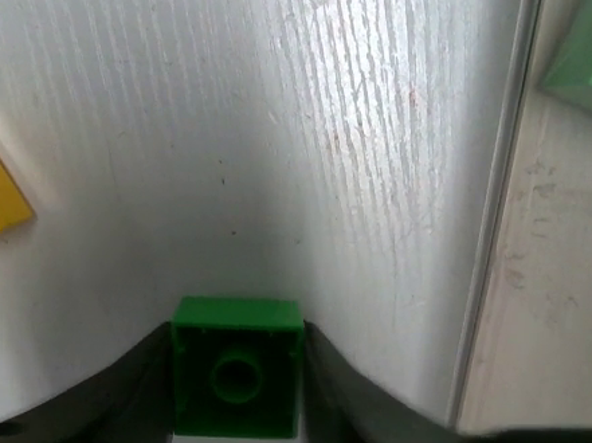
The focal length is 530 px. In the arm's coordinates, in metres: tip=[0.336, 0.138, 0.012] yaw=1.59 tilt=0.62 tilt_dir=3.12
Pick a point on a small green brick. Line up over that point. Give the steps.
Small green brick: at (235, 365)
Where the gripper would land: (238, 334)
Error right in the image: about -0.001 m
Error up in the image: about -0.002 m
Image right, in the arm's axes = (cos(yaw), sin(yaw)) = (cos(1.59), sin(1.59)) = (-0.019, 1.000)
Image up, in the arm's axes = (-sin(yaw), cos(yaw)) = (-1.000, -0.019)
Move = error right * image right + error up * image up = -0.001 * (-0.019, 1.000) + (-0.002) * (-1.000, -0.019) = (0.002, -0.001) m
Goal = tip + move = (0.336, 0.138) + (0.002, -0.001) = (0.338, 0.137) m
Length of the move = sqrt(0.002^2 + (-0.001)^2) = 0.002 m
Already lined up (within 0.02 m)? 0.002 < 0.02, so yes
